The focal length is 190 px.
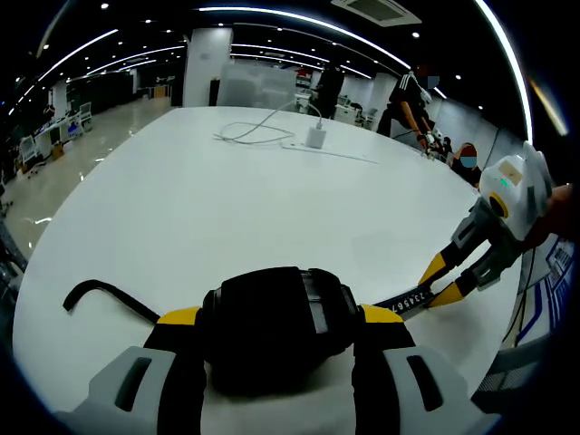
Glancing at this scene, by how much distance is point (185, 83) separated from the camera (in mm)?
3201

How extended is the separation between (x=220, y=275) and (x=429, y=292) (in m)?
0.230

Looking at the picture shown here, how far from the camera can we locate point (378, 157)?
59.1 cm

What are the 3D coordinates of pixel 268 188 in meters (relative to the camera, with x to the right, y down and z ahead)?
(-0.026, -0.050, 0.291)

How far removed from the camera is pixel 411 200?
1.243 ft

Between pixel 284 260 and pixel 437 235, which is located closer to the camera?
pixel 284 260

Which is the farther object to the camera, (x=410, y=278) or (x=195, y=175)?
(x=195, y=175)

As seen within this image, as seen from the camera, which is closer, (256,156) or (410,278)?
(410,278)

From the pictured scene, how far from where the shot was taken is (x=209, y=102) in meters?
3.633

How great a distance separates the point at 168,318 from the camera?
79 mm

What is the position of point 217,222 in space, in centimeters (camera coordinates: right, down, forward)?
(-8.1, 0.2, 21.5)

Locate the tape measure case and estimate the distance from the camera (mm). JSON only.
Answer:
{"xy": [273, 294], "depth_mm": 72}

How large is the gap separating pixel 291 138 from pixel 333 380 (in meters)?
0.556

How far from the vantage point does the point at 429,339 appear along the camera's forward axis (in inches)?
5.33

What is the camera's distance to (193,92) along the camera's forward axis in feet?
11.191

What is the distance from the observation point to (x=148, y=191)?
0.231 m

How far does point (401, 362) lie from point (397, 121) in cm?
159.4

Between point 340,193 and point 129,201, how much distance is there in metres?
0.340
